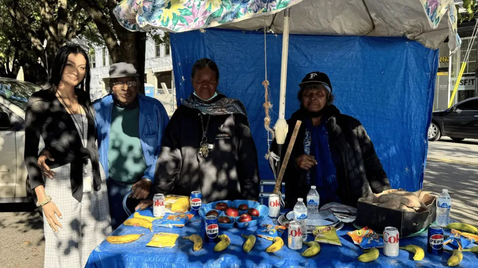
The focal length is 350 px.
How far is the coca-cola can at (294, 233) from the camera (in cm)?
206.1
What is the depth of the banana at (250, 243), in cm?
205.9
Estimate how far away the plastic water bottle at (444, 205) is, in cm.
239.3
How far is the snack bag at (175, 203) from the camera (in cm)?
273.4
